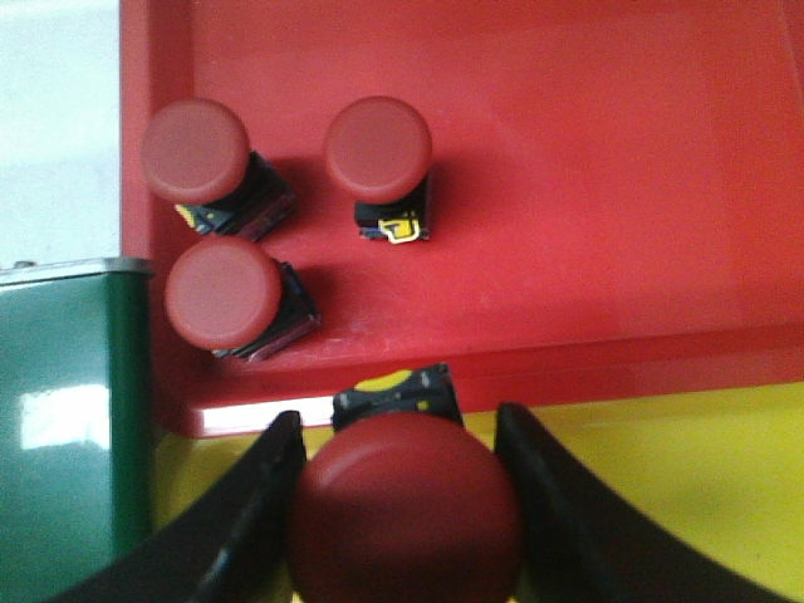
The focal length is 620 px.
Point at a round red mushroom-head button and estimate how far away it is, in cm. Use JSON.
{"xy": [194, 151], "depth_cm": 21.4}
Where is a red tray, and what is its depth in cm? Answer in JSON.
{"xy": [612, 254], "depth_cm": 27.9}
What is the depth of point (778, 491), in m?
0.262
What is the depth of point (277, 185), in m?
0.254
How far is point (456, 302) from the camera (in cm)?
27.6
